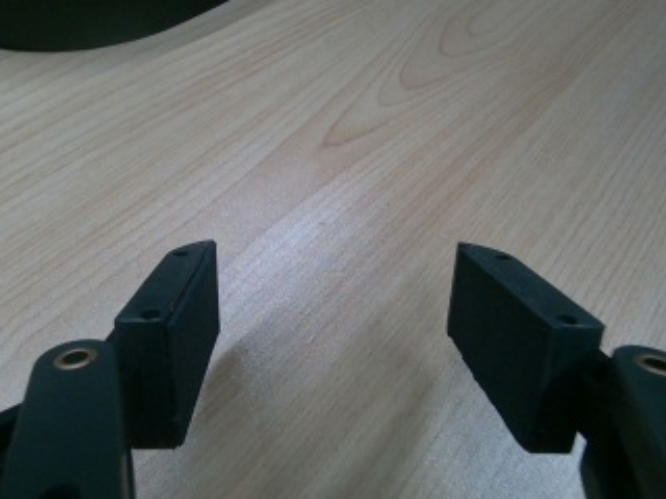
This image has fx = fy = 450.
**Give me the range from the camera to the spot at pixel (88, 146).**
About 14.5 cm

**What distance separates the spot at pixel (379, 394) from the camera?**
About 11.2 cm

**Can you tell how far the spot at pixel (5, 55) is from the camera?**
About 16.5 cm

**What is the true 3D distance from the spot at pixel (379, 394) to the spot at pixel (169, 479)?**
About 5.2 cm

**Quick one: the spot at pixel (523, 200) nearer the lens than the spot at pixel (169, 479)? Return a boolean.**
False

**I'd like the distance from the camera to the spot at pixel (562, 244).**
About 14.4 cm

**Say whether the spot at pixel (159, 292) is located less than 5 cm from the camera that shot this. Return a boolean.**
False

